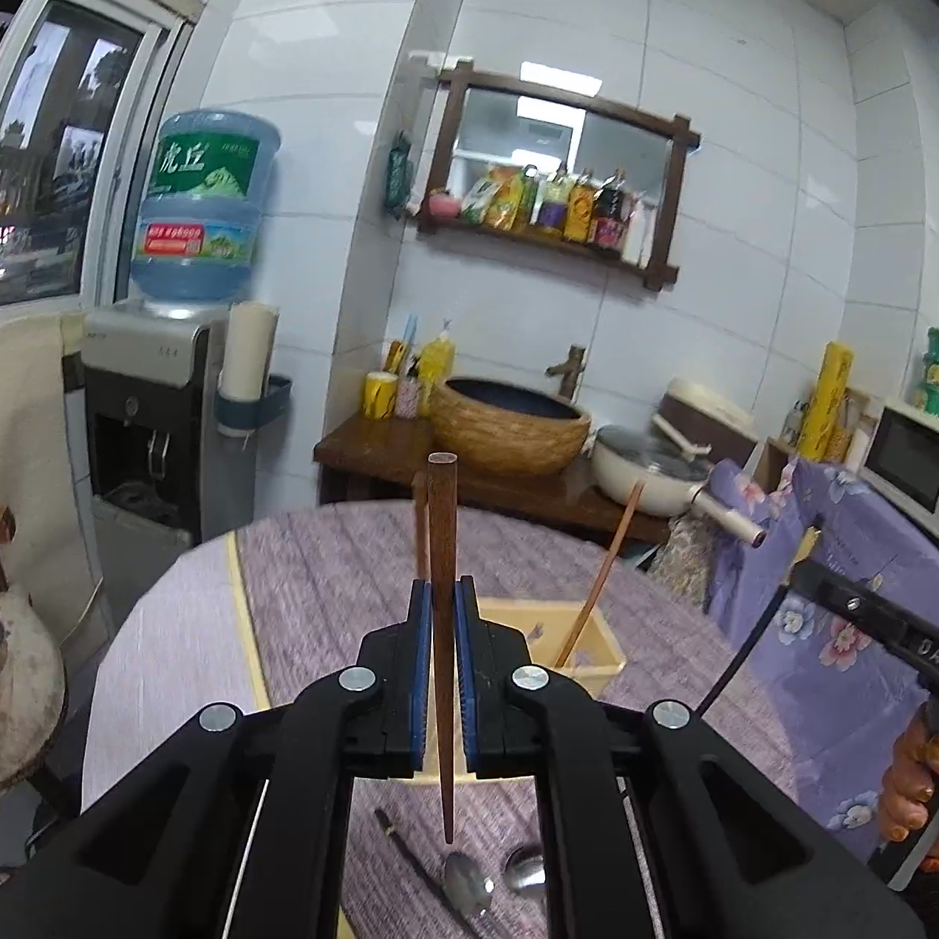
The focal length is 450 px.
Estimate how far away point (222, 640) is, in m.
0.398
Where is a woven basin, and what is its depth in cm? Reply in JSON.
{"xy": [512, 430], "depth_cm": 89.8}
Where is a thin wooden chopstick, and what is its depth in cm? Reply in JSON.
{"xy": [618, 537], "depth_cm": 33.2}
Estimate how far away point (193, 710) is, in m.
0.314
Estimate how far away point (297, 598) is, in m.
0.491
